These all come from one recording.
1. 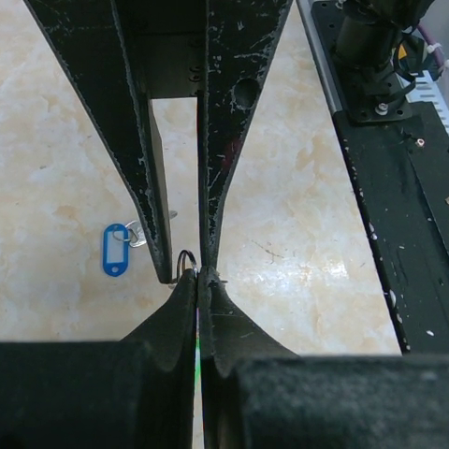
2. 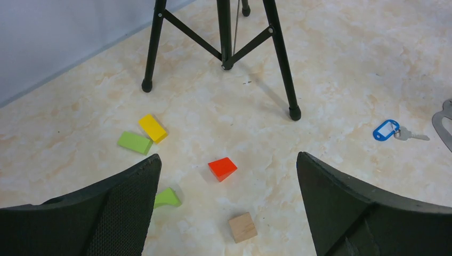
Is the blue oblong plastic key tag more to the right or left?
right
